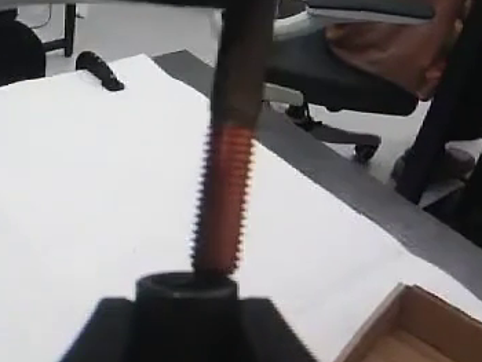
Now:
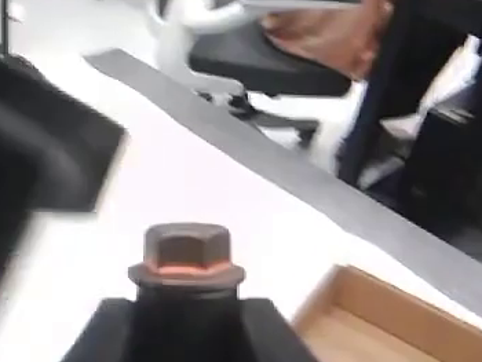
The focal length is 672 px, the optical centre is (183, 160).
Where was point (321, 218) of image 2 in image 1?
[385, 236]
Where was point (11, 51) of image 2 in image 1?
[77, 47]
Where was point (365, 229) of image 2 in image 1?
[432, 250]
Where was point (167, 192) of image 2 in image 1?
hidden
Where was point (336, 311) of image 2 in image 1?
[401, 334]
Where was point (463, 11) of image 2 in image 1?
out of view
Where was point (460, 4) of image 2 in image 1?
out of view
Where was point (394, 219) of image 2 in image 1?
[463, 243]
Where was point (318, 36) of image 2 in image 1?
[384, 51]
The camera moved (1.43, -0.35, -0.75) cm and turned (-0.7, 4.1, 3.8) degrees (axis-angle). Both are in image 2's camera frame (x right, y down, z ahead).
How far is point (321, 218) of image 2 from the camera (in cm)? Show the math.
In image 1: (385, 236)
Lens distortion: small
Without the rotation = (385, 236) rotated by (0.7, -4.1, -3.8) degrees = (338, 215)
Disparity in x = 338 - 321 = 17 px
Pixels from centre = 338 - 183 = 155 px
Depth = (focal length * move right - pixels from centre * move ahead) / disparity = (672 * 1.43 - 155 * (-0.75)) / 17 = (960.96 - (-116.25)) / 17 = 1077.21 / 17 = 63.4 cm
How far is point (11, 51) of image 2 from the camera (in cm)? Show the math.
In image 1: (77, 47)
Lens distortion: small
Without the rotation = (77, 47) rotated by (0.7, -4.1, -3.8) degrees = (19, 46)
Disparity in x = 19 - 11 = 8 px, too small to triangulate
Estimated depth ≈ 230.8 cm
